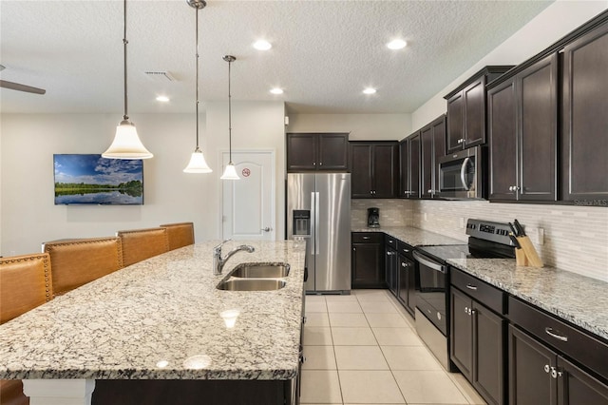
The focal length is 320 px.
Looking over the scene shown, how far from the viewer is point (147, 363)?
0.91m

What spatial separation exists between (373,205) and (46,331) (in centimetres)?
468

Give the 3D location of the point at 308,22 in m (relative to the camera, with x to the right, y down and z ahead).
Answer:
(0.03, -1.41, 2.50)

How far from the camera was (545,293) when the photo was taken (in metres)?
1.61

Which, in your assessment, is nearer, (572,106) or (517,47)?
(572,106)

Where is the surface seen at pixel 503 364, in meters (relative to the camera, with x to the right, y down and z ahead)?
(1.12, 0.92, 1.80)

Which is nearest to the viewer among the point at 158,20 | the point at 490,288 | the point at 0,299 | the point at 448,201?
the point at 0,299

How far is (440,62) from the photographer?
10.6 feet

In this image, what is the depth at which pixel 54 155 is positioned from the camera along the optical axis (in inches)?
206

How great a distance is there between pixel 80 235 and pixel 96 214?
438 mm

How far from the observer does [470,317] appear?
2172mm

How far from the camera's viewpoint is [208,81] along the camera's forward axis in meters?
3.74

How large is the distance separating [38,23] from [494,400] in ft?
13.8

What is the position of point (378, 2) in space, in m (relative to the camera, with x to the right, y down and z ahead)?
(0.53, -1.42, 2.26)

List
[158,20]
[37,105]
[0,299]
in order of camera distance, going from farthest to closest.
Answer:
[37,105] > [158,20] > [0,299]

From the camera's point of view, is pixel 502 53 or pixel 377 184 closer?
pixel 502 53

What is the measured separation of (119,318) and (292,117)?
4.43 meters

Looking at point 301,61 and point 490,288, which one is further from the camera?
point 301,61

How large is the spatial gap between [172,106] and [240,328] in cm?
466

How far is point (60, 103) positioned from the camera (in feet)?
15.5

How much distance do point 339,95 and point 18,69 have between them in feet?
12.1

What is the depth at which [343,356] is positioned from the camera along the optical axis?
9.18 feet

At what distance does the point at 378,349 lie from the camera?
2.94 metres
